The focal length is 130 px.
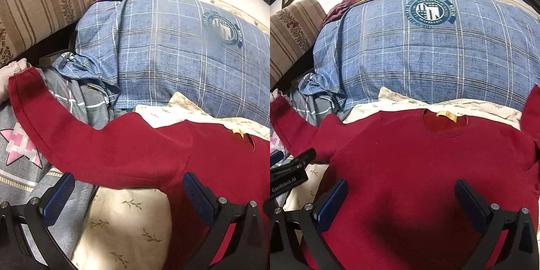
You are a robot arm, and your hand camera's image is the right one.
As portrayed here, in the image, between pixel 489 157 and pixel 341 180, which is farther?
pixel 489 157

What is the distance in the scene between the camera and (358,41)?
33.8 cm

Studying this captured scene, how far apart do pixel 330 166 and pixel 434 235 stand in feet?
0.65

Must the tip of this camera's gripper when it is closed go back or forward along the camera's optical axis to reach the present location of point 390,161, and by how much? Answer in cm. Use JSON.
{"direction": "forward", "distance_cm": 5.9}

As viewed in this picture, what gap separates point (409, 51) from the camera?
1.022 feet

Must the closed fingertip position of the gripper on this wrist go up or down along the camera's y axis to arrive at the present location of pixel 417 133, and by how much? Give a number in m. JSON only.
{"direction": "up", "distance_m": 0.047}

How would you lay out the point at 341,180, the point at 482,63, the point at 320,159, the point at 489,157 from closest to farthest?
the point at 341,180 → the point at 489,157 → the point at 320,159 → the point at 482,63

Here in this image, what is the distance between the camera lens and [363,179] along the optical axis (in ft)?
0.57

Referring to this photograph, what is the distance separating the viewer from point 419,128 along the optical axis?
248mm

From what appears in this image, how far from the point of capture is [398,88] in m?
0.37

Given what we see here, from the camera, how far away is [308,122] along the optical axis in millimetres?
327

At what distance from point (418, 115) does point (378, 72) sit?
202 mm

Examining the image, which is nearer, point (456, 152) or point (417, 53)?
point (456, 152)

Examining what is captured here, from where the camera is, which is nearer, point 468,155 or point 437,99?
point 468,155

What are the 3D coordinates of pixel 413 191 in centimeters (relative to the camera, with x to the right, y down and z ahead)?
(1.2, 7.3, 15.4)

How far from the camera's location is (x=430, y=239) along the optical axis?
4.20 inches

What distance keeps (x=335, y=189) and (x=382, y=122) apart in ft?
0.66

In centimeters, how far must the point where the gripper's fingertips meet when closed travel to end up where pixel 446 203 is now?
6.8

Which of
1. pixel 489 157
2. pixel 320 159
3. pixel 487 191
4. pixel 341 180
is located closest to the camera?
pixel 341 180

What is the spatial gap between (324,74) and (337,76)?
90 mm

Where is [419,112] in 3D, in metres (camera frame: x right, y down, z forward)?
(0.034, -0.052, 0.295)

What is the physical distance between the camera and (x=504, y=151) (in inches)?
6.60

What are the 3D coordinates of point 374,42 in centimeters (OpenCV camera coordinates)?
(-9.5, -30.1, 32.9)

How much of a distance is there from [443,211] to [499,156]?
0.12 m

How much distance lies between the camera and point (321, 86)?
0.38 metres

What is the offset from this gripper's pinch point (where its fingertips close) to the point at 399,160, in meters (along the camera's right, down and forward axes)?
(-0.005, -0.007, 0.061)

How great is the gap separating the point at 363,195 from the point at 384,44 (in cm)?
40.7
